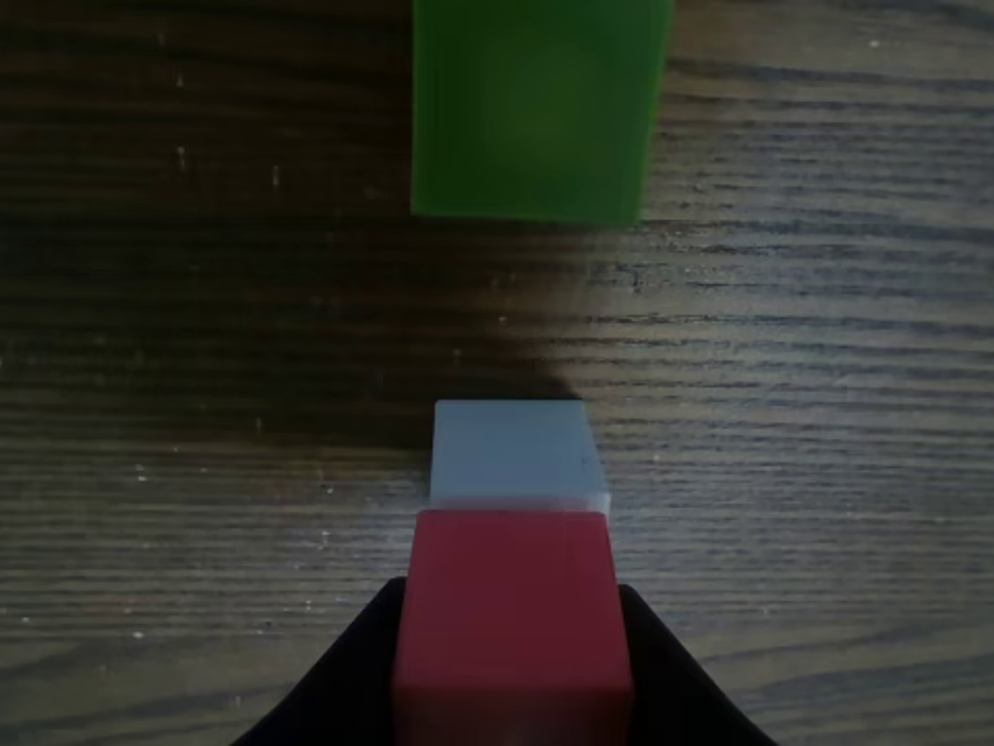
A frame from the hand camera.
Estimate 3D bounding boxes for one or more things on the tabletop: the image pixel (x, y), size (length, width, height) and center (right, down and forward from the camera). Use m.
- white block: [487, 454], [0.024, 0.004, 0.027], [0.003, 0.011, 0.105] m

